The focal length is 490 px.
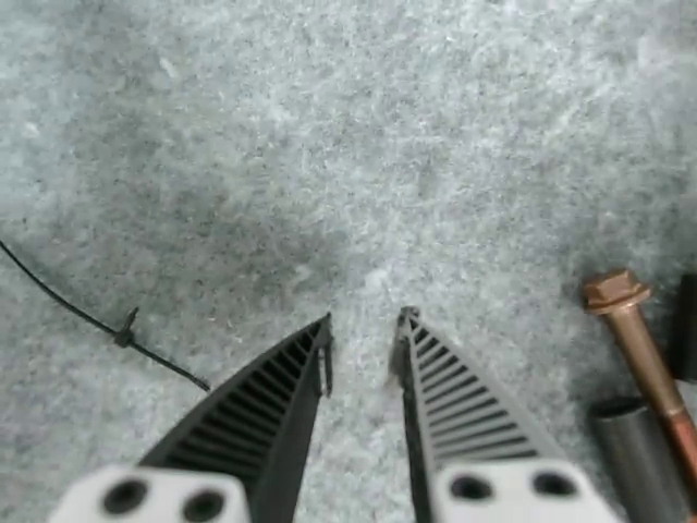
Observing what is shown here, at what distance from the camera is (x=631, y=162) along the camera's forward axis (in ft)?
0.55

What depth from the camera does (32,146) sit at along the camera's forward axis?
0.18 metres

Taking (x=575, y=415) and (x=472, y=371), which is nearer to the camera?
(x=472, y=371)

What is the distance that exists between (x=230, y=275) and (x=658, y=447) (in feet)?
0.46

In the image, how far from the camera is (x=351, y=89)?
0.17 m

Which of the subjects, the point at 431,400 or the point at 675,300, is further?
the point at 675,300

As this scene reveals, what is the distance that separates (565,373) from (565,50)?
0.365ft

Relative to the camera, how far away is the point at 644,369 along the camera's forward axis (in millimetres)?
151

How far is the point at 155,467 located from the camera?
81 mm

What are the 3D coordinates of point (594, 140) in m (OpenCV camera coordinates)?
(0.084, -0.042, 0.169)

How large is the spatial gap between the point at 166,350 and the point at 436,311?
0.09 m

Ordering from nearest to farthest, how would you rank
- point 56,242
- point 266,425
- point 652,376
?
point 266,425, point 652,376, point 56,242

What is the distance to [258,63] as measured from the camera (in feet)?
0.58

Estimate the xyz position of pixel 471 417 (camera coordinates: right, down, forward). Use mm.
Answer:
(23, 29, 91)

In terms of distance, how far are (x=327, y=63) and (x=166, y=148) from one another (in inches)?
2.54

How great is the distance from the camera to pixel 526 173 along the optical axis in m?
0.17

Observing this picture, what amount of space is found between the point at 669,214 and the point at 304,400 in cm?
13.8

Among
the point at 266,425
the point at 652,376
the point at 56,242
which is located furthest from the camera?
the point at 56,242

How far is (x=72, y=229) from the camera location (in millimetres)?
172

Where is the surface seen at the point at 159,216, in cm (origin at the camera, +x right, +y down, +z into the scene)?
(-6.5, -1.6, 17.1)

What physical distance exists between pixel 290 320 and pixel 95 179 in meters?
0.09

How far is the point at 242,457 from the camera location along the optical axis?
0.09m

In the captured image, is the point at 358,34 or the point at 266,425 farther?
the point at 358,34
